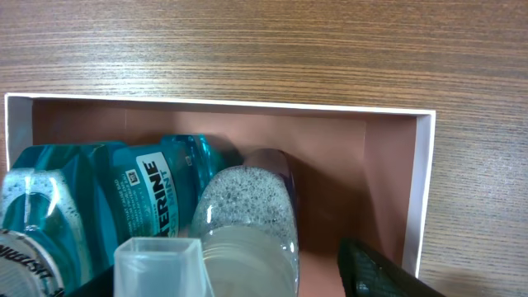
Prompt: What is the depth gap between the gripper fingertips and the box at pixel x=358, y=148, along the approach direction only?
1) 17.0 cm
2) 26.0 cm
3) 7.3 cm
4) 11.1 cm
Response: 4)

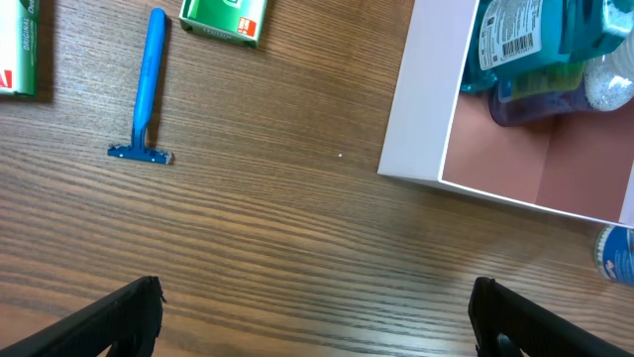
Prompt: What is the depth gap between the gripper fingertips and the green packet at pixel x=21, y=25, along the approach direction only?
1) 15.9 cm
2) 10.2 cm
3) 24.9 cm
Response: 1)

